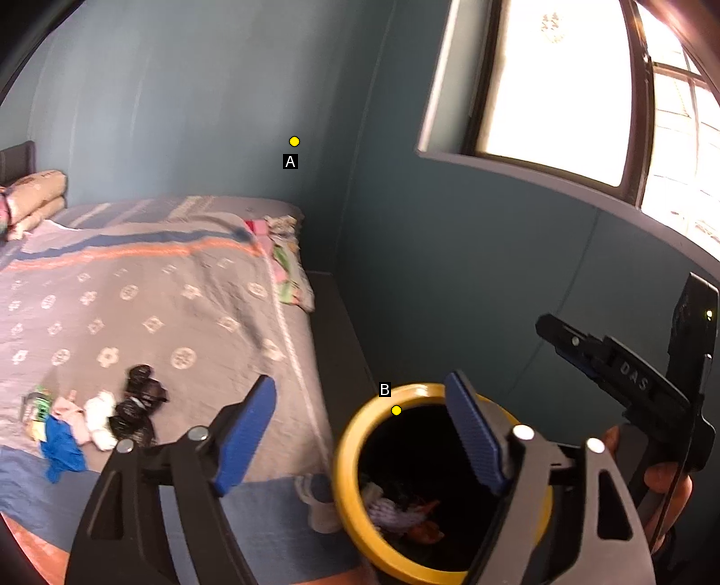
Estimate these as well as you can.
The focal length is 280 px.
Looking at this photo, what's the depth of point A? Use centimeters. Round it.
137
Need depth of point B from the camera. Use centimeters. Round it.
32
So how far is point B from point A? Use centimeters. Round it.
156
